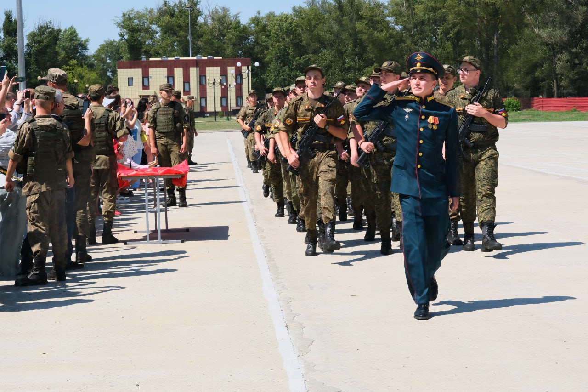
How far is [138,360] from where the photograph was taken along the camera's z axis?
597 cm

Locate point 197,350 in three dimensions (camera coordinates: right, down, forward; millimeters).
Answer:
(-688, 1102, 6164)

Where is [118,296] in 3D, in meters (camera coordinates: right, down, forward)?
(-1.66, 0.95, 8.20)

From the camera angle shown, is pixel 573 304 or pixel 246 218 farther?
pixel 246 218

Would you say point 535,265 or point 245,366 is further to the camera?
point 535,265

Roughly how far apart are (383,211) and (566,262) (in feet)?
6.94

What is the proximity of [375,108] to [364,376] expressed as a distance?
2.77 metres

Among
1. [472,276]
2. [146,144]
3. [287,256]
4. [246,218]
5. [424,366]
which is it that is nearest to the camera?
[424,366]

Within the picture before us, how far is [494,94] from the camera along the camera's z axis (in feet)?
33.0

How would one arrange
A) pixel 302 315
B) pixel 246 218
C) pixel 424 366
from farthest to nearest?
pixel 246 218
pixel 302 315
pixel 424 366

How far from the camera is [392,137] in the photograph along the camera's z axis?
1015 cm

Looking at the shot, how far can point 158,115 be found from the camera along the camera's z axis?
15.8 meters

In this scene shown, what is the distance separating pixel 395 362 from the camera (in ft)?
18.8

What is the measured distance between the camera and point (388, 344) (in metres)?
6.18

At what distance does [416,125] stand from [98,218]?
897cm

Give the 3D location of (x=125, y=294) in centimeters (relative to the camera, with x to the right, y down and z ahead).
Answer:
(-161, 94, 828)

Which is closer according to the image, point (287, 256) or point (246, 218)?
point (287, 256)

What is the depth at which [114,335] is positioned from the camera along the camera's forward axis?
6672 mm

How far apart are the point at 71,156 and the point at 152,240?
3.17 metres

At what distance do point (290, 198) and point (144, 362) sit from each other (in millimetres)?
7052

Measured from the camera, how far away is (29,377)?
5.64m

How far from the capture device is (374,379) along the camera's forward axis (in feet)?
17.7

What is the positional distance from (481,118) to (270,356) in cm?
506
